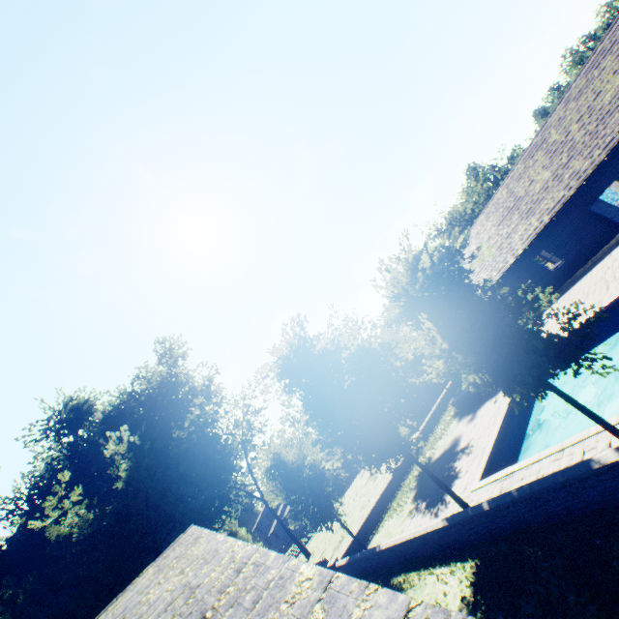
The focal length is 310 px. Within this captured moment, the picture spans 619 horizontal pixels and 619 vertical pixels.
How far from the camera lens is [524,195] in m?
22.9

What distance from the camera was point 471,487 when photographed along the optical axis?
37.2 ft

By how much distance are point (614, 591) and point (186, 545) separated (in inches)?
277

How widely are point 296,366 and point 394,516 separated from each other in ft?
38.9

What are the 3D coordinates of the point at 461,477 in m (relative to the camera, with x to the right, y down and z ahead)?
(6.38, 7.03, 12.96)

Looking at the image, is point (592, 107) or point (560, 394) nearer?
point (560, 394)

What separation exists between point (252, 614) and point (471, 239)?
3117 cm

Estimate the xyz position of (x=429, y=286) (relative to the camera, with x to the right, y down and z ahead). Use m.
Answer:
(2.88, -0.54, 7.39)

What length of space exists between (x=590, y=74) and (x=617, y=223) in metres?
9.73

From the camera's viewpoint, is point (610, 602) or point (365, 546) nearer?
point (610, 602)

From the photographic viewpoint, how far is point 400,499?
59.9 feet

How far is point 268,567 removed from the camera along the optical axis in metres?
2.87

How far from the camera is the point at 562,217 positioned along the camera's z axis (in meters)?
20.1

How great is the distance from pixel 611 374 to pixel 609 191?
20.4m

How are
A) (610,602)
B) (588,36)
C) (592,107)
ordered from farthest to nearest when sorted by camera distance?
(588,36) → (592,107) → (610,602)

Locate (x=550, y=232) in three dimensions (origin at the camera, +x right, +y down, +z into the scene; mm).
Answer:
(16227, -5171, 20812)

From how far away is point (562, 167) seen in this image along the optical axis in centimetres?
2017

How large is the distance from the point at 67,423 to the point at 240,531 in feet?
145

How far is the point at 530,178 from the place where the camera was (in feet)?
74.4

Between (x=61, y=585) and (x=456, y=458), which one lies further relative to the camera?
(x=61, y=585)

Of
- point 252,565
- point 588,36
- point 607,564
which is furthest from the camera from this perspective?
point 588,36

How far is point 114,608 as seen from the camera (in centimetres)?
531

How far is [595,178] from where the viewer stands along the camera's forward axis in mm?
18375
